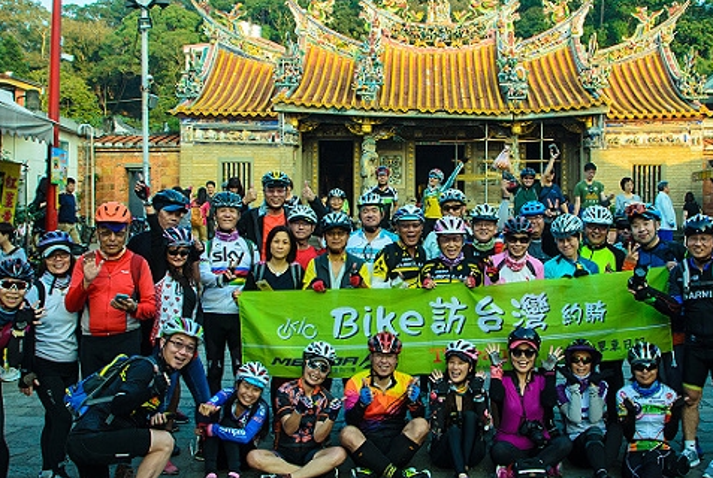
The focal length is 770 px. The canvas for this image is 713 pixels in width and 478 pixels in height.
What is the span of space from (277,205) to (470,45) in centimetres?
1517

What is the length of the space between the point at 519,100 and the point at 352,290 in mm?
13950

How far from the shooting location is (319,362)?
18.1 ft

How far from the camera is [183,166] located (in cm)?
1927

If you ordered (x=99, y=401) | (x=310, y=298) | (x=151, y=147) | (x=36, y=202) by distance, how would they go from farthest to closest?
(x=151, y=147) > (x=36, y=202) > (x=310, y=298) > (x=99, y=401)

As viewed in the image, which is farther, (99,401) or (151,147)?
(151,147)

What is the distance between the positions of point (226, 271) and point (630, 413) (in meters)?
3.24

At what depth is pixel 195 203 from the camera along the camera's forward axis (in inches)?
466

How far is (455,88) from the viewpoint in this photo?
64.9 ft

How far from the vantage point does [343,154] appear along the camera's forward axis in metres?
20.5

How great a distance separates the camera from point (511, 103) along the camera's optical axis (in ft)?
62.0

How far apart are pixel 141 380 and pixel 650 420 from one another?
134 inches

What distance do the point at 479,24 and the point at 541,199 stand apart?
12.1 m

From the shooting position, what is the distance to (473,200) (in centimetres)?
2046

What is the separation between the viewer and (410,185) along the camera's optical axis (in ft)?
66.5

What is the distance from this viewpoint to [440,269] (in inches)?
246

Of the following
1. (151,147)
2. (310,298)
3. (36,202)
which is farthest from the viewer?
(151,147)

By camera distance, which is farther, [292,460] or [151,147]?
[151,147]

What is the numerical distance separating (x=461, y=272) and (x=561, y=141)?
1453 centimetres

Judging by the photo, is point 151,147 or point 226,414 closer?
point 226,414

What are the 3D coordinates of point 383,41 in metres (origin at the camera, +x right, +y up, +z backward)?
(0.74, 5.45, -20.93)

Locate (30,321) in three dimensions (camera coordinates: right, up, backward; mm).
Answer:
(-2133, -538, -5208)

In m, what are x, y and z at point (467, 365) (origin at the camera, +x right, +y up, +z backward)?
(0.80, -0.90, -5.57)
